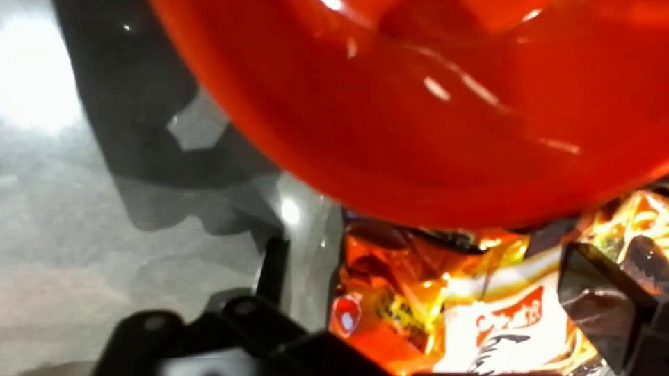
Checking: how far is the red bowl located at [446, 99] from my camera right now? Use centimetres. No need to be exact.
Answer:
around 11 centimetres
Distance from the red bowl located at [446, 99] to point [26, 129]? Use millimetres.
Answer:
around 93 millimetres
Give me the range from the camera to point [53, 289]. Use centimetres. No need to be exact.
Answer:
around 14 centimetres
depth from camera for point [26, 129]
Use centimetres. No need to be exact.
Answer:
around 11 centimetres
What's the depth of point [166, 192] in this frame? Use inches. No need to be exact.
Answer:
around 5 inches
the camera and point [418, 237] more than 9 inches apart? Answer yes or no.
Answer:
no
